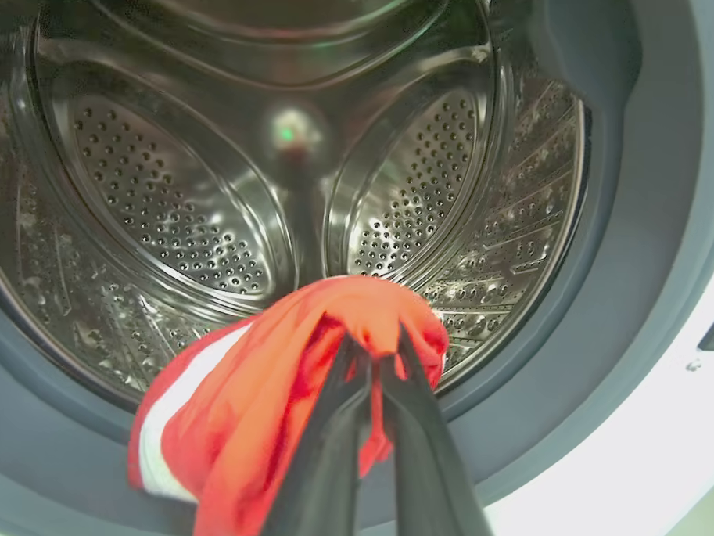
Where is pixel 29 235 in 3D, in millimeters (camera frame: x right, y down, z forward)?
(-307, -30, 375)

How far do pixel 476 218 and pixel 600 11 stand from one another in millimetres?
393

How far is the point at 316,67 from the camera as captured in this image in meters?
0.42

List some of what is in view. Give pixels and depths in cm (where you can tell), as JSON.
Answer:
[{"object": "grey ring", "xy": [638, 248]}, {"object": "drum", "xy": [162, 187], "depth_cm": 47.6}]

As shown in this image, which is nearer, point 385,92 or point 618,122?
point 618,122

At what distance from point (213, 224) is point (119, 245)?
0.11 meters

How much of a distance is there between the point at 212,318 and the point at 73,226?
0.608ft

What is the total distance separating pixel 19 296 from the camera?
209 mm

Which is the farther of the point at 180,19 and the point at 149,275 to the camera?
the point at 149,275

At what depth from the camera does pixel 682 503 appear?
0.807ft

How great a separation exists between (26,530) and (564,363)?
0.889 ft

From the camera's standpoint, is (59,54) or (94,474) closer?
(94,474)

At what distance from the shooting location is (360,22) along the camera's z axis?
40.1cm

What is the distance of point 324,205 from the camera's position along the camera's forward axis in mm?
501

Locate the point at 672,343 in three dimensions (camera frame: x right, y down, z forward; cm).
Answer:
(16.8, 4.0, 18.3)

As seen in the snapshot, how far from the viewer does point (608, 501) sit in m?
0.23

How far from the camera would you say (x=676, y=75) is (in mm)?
127

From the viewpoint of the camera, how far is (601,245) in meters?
0.20
